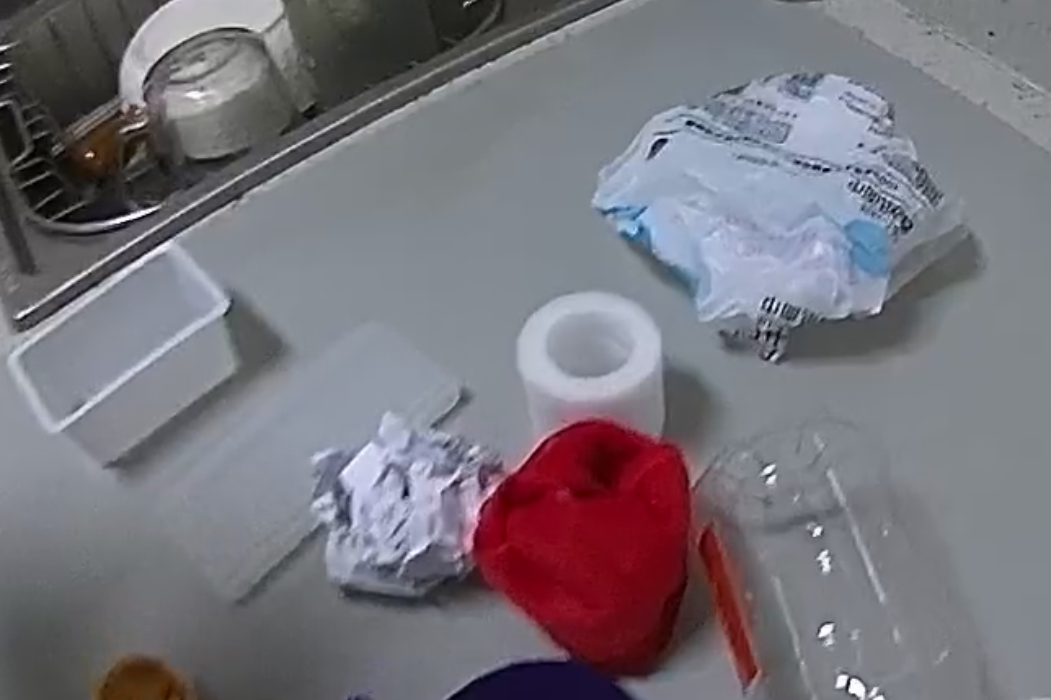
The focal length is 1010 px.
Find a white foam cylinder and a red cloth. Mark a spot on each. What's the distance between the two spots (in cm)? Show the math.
White foam cylinder: at (583, 348), depth ≈ 30.4 cm
Red cloth: at (583, 532), depth ≈ 24.7 cm
Offset across the image ≈ 5.1 cm
Depth offset = 30.4 − 24.7 = 5.7 cm
Distance = √(offset across the image² + depth offset²) = √(5.1² + 5.7²) = 7.6 cm
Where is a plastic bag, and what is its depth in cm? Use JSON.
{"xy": [784, 193], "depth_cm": 31.4}
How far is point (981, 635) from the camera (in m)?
0.275
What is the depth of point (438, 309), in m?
0.366
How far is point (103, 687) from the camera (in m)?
0.275
